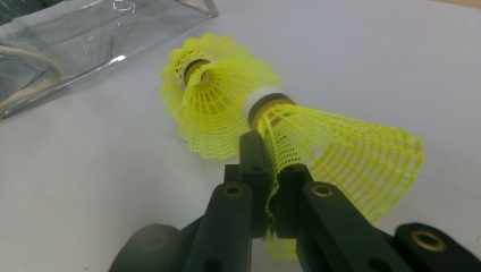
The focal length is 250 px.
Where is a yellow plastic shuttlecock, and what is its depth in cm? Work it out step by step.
Position in the image: (360, 155)
Endpoints: (245, 108), (410, 186)
Size in the image = √((410 − 245)² + (186 − 108)²) = 183 px
Real size ≈ 8.5 cm
Distance from the camera = focal length × real size / size in the image = 250 × 8.5 / 183 = 11.6 cm
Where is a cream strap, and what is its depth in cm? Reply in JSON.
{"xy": [49, 83], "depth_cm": 22.6}
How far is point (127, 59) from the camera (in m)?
0.255
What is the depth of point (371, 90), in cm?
18.2
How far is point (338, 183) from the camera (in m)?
0.114
